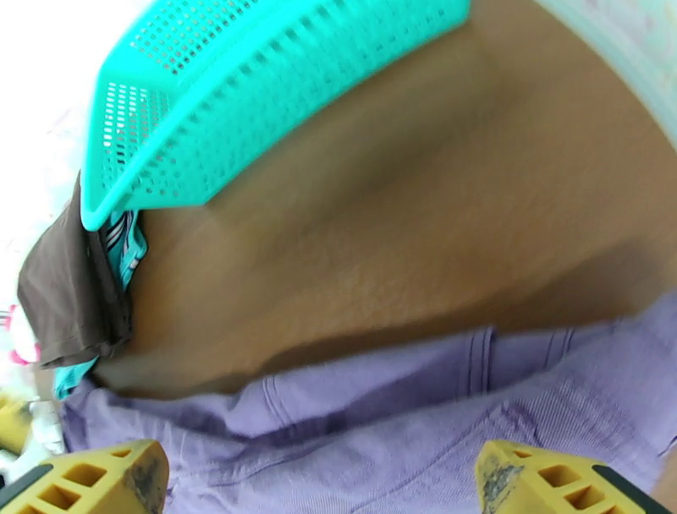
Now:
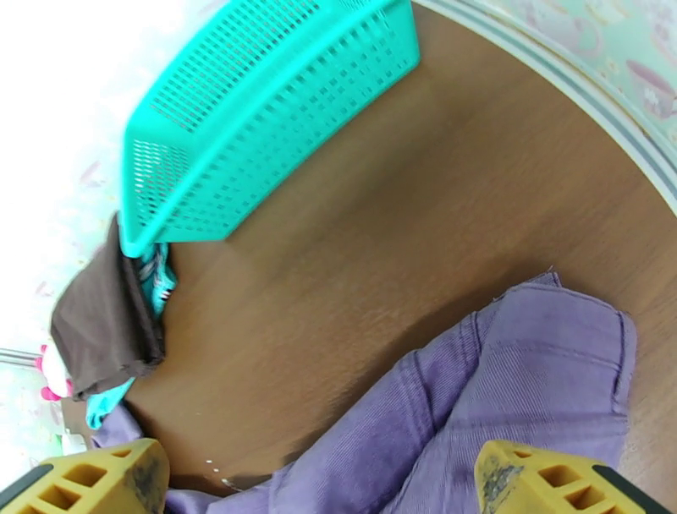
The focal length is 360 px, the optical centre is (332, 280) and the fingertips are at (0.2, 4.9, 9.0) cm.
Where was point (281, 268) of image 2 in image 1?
[274, 249]
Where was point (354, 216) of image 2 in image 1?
[371, 196]
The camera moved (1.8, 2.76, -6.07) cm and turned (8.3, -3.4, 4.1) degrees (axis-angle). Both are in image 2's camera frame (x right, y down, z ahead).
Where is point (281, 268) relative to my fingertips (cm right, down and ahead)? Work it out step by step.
Match in image 1: (274, 249)
Lens distortion: small
With the camera's turn undone = (274, 249) rotated by (-8.3, 3.4, -4.1) degrees = (296, 305)
Shift in y = 305 - 268 = 37 px
Pixels from centre = 305 - 280 = 25 px
Depth = (focal length * move down - pixels from centre * move ahead) / shift = (360 * 2.76 - 25 * (-6.07)) / 37 = (993.6 - (-151.75)) / 37 = 1145.35 / 37 = 31.0 cm
Right of the camera = (x - centre x) * depth / focal length = (281 - 332) * 31.0 / 360 = -4.4 cm
Down from the camera = (y - centre y) * depth / focal length = (268 - 280) * 31.0 / 360 = -1.0 cm
From the fingertips = (right, down, depth) - fingertips = (-4.4, -1.0, 31.0) - (0.2, 4.9, 9.0) = (-4.6, -5.9, 22.0) cm
Would the fingertips close on that exact spot? no
